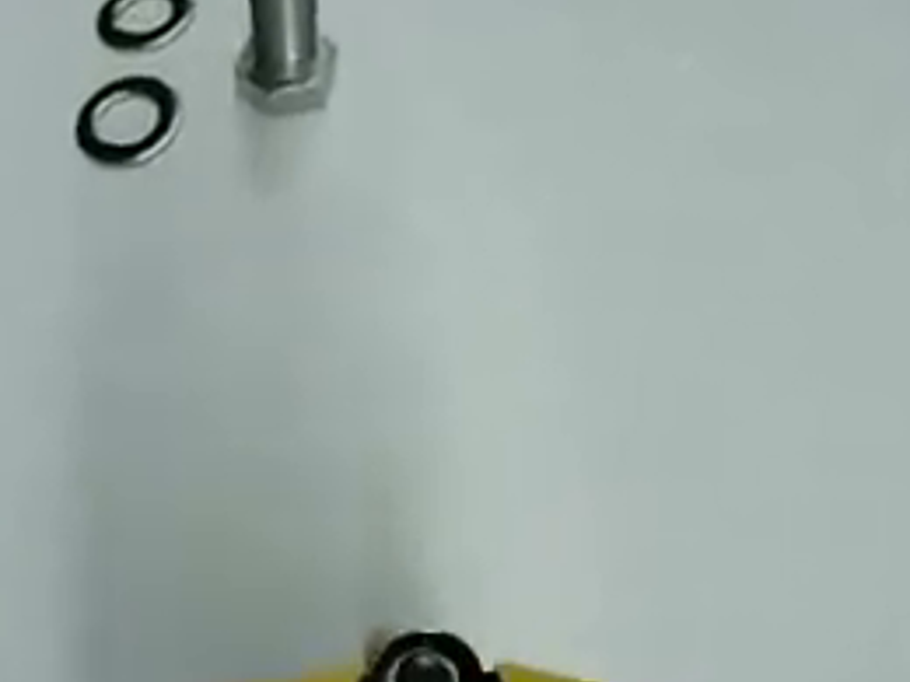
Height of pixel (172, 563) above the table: 0 centimeters
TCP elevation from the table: 6 centimeters
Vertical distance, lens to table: 19 centimeters
